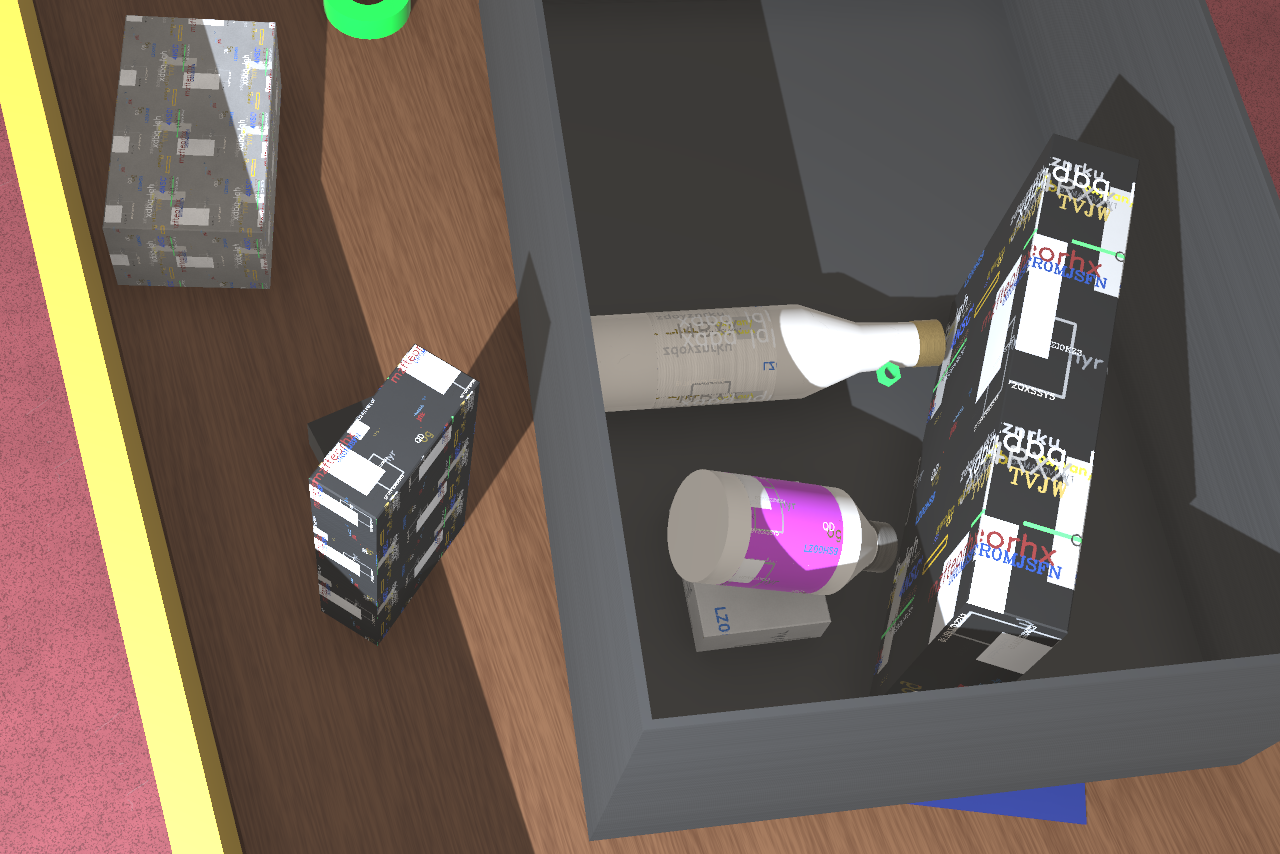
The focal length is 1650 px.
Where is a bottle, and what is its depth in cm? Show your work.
Position in the image: (773, 534)
Endpoints: (668, 521), (896, 551)
Span in pixels = sqrt((896 - 668)^2 + (551 - 521)^2) = 230 px
Actual span: about 13.8 cm
Depth = focal length * actual span / span in pixels = 1650 * 13.8 / 230 = 99.0 cm
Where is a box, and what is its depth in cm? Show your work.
Position in the image: (194, 154)
Endpoints: (184, 286), (199, 19)
Span in pixels = sqrt((199 - 184)^2 + (286 - 19)^2) = 267 px
Actual span: about 17.4 cm
Depth = focal length * actual span / span in pixels = 1650 * 17.4 / 267 = 107.5 cm
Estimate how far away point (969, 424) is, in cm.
93.3
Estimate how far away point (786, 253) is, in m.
1.119
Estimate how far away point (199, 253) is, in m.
1.015
